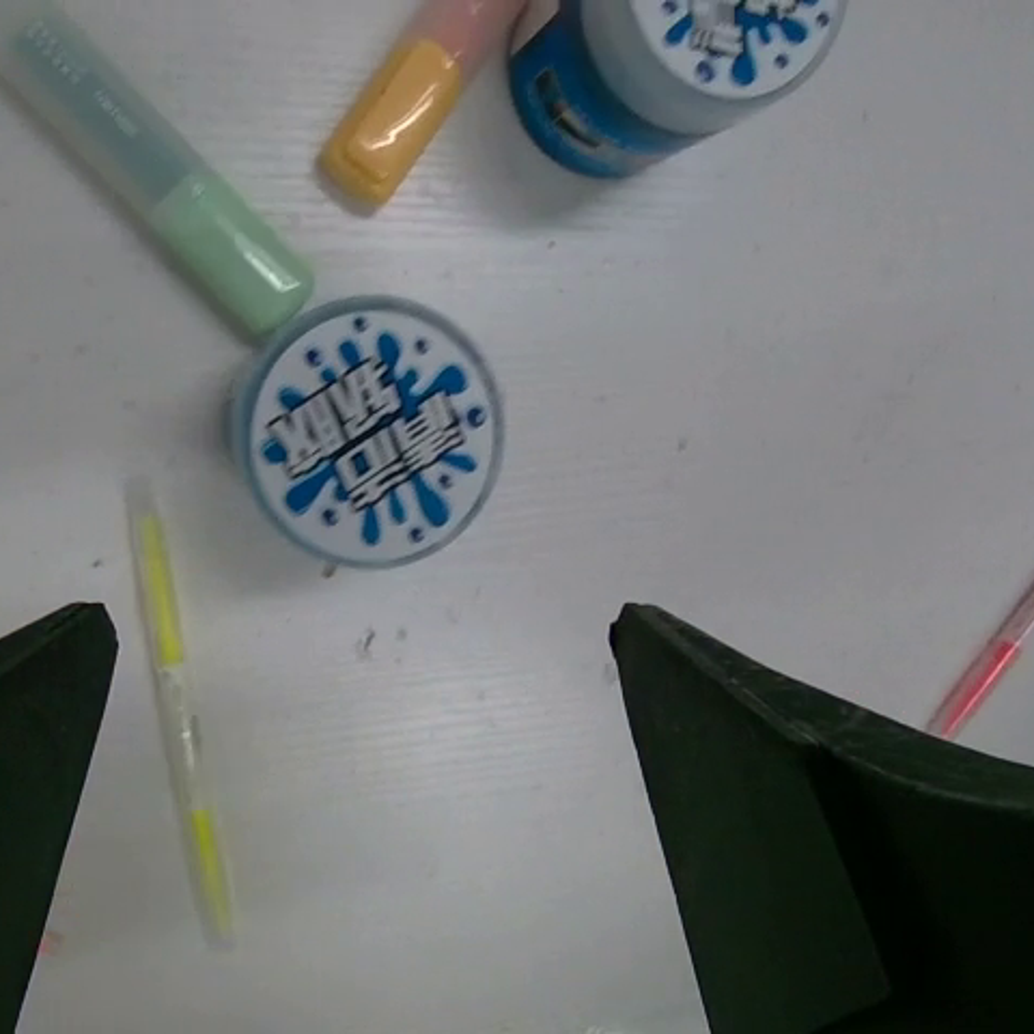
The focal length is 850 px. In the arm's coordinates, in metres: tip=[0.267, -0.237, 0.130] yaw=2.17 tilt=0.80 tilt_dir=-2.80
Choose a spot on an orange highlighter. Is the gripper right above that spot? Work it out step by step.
Orange highlighter: pixel (401, 108)
Going straight down, the gripper lands at: (284, 539)
Offset right in the picture ≈ 0.034 m
Offset up in the picture ≈ 0.124 m
Picture right, in the arm's axes = (cos(yaw), sin(yaw)) = (cos(2.17), sin(2.17)) = (-0.564, 0.826)
Picture up, in the arm's axes = (-sin(yaw), cos(yaw)) = (-0.826, -0.564)
Move = offset right × picture right + offset up × picture up = 0.034 × (-0.564, 0.826) + 0.124 × (-0.826, -0.564) = (-0.122, -0.042) m
Goal = tip + move = (0.267, -0.237) + (-0.122, -0.042) = (0.145, -0.279) m
Distance to move = √((-0.122)² + (-0.042)²) = 0.129 m
Lined up (within 0.02 m)? 0.129 ≥ 0.02, so no
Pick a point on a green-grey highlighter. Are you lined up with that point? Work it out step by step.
Green-grey highlighter: pixel (29, 42)
Going straight down, the gripper lands at: (284, 539)
Offset right in the picture ≈ -0.066 m
Offset up in the picture ≈ 0.138 m
Picture right, in the arm's axes = (cos(yaw), sin(yaw)) = (cos(2.17), sin(2.17)) = (-0.564, 0.826)
Picture up, in the arm's axes = (-sin(yaw), cos(yaw)) = (-0.826, -0.564)
Move = offset right × picture right + offset up × picture up = -0.066 × (-0.564, 0.826) + 0.138 × (-0.826, -0.564) = (-0.077, -0.132) m
Goal = tip + move = (0.267, -0.237) + (-0.077, -0.132) = (0.190, -0.369) m
Distance to move = √((-0.077)² + (-0.132)²) = 0.153 m
Lined up (within 0.02 m)? 0.153 ≥ 0.02, so no
